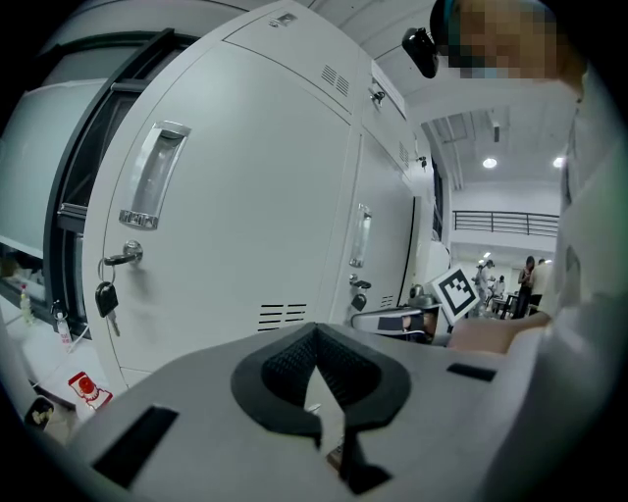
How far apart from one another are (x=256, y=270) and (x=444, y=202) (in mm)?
6725

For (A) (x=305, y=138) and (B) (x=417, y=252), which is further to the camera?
(B) (x=417, y=252)

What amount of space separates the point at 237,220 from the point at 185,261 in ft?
0.217

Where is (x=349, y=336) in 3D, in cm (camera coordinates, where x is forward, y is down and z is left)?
(8.0, 5.2, -2.1)

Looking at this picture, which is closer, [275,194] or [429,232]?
[275,194]

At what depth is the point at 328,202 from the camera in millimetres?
209

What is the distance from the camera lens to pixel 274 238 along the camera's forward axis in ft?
0.551

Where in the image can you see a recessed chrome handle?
(152, 176)

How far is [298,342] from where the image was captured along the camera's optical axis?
7.8cm

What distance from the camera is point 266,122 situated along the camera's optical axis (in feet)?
0.466

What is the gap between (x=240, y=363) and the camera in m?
0.051

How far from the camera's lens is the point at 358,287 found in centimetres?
26.6

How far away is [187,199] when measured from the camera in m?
0.111

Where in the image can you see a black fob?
[106,296]

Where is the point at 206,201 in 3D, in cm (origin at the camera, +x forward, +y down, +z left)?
(12.2, -4.8, 10.4)

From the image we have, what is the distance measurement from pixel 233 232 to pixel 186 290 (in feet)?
0.248

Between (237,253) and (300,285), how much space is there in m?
0.091

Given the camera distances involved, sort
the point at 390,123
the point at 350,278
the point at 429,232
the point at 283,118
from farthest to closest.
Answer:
the point at 429,232
the point at 390,123
the point at 350,278
the point at 283,118

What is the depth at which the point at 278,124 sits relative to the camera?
5.94 inches
